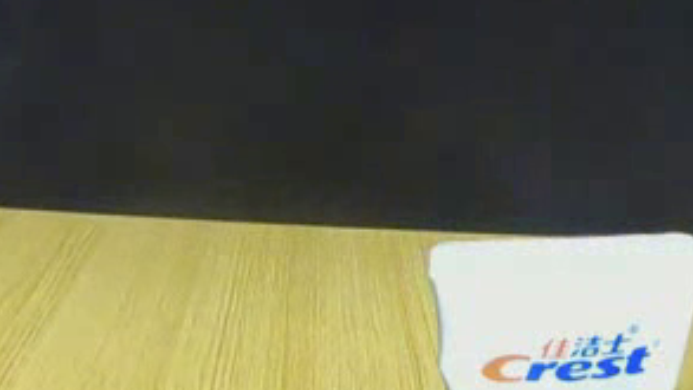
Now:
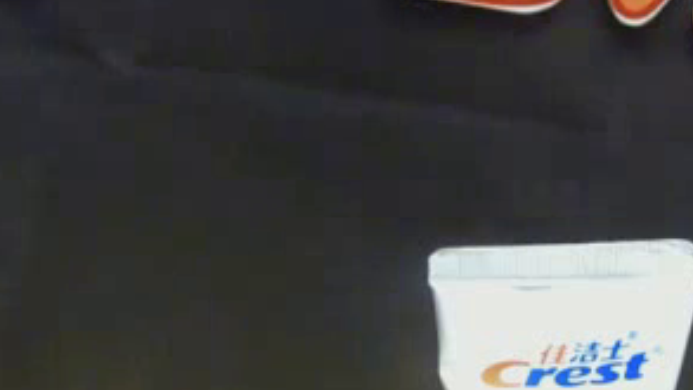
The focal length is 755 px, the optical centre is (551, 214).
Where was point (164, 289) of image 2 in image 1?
[180, 55]
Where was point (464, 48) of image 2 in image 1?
out of view
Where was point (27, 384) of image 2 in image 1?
[35, 172]
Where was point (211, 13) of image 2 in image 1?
out of view
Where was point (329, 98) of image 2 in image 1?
out of view
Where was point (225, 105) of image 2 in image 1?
out of view
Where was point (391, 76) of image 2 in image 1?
out of view
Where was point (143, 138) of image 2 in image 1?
out of view
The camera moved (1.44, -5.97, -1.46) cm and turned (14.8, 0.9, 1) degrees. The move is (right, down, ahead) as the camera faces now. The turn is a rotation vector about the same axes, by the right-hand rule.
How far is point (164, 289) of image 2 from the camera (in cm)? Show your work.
In image 1: (180, 55)
Lens distortion: too large to triangulate
Depth by eye ≈ 50.3 cm
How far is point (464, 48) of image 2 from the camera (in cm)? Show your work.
In image 1: out of view, so can't triangulate
Depth by eye ≈ 50.1 cm
